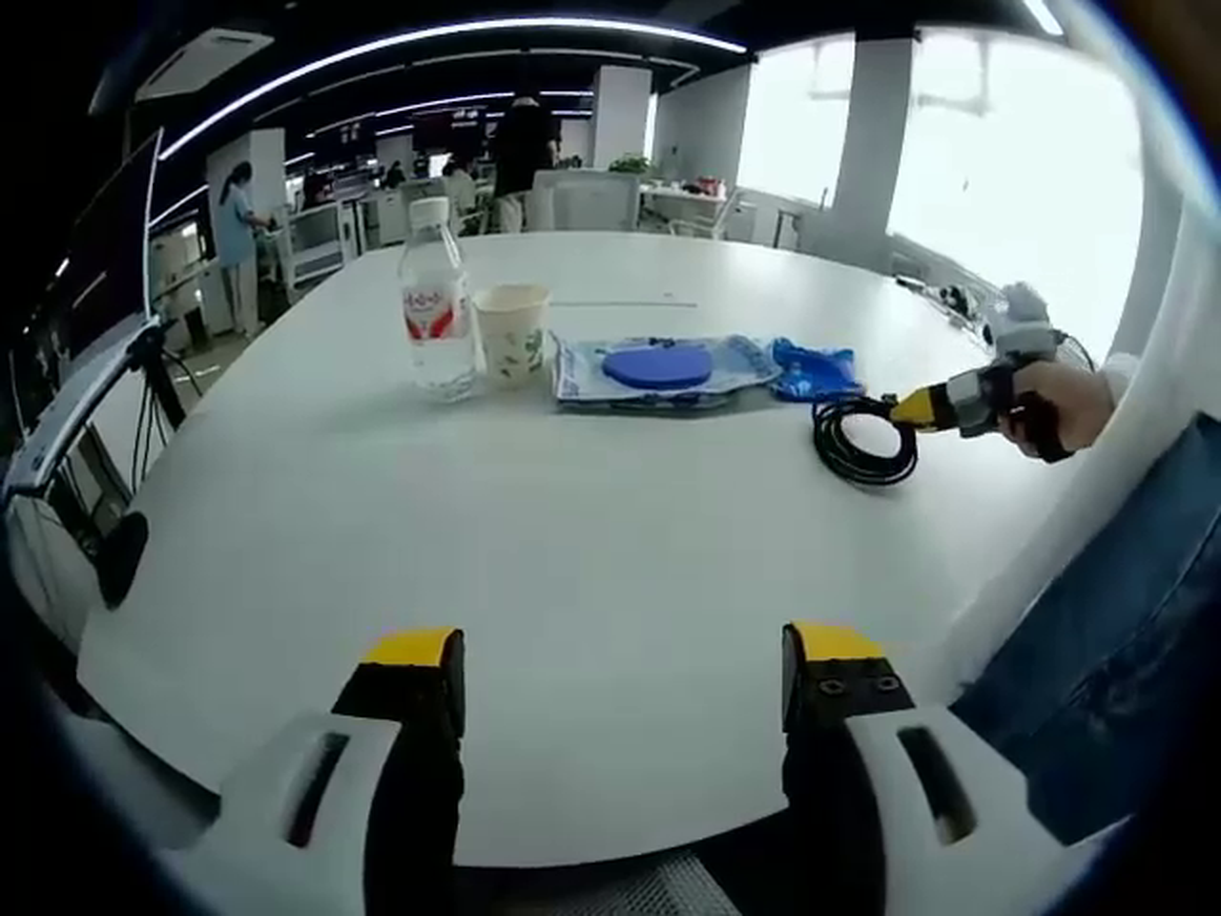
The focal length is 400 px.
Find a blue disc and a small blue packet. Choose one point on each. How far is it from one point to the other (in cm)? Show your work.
Blue disc: pixel (651, 367), depth ≈ 37.4 cm
Small blue packet: pixel (815, 376), depth ≈ 41.4 cm
Gap in the image plane ≈ 19.1 cm
Depth gap = 41.4 - 37.4 = 4.0 cm
Straight-line distance = sqrt(gap in the image plane^2 + depth gap^2) = sqrt(19.1^2 + 4.0^2) = 19.5 cm
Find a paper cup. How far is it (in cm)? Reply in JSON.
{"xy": [519, 329], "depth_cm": 31.4}
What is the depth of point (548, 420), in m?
0.325
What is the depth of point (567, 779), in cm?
13.3
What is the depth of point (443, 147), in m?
2.333
